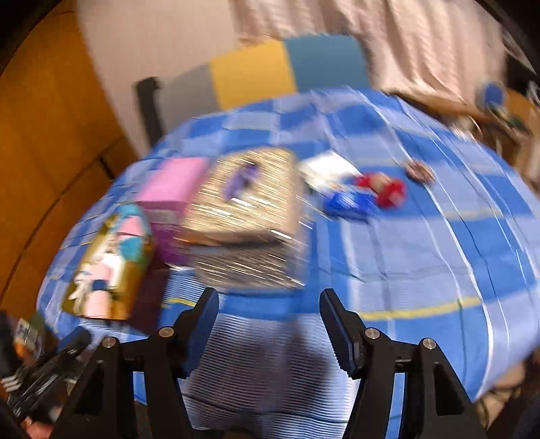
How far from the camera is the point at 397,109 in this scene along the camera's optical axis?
51.8 cm

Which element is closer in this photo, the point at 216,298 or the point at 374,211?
the point at 216,298

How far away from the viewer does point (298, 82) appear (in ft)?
2.527

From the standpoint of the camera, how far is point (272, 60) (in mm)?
712

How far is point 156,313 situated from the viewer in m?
0.235

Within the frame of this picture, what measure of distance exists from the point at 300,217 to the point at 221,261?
8.5 centimetres

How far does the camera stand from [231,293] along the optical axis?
0.243m

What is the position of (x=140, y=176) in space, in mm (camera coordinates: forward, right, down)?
(718, -531, -249)

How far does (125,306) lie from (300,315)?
28.1 cm

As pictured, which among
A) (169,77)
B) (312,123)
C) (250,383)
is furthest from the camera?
(169,77)

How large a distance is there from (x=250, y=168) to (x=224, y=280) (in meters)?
0.130

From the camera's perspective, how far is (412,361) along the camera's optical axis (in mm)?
57

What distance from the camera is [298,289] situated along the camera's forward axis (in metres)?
0.218

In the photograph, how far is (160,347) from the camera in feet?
0.202

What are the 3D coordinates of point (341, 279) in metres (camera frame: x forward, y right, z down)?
(0.210, 0.078, 0.046)

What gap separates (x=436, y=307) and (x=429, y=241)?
0.323ft

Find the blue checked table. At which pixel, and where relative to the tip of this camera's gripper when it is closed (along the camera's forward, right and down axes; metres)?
(422,257), offset (0.080, 0.194, -0.010)

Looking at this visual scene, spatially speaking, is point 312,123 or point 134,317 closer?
point 134,317
